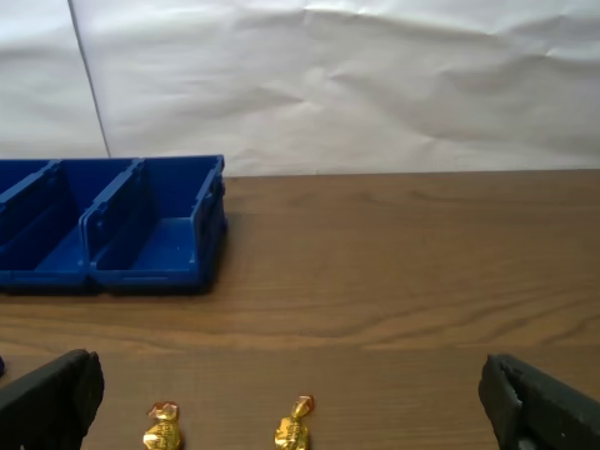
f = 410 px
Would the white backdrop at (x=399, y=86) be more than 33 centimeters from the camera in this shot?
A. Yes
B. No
A
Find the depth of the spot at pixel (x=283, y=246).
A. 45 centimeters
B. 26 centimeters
A
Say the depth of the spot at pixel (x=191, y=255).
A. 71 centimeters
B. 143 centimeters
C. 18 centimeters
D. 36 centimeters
D
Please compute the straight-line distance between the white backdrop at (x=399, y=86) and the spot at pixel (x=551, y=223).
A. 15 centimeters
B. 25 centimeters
B
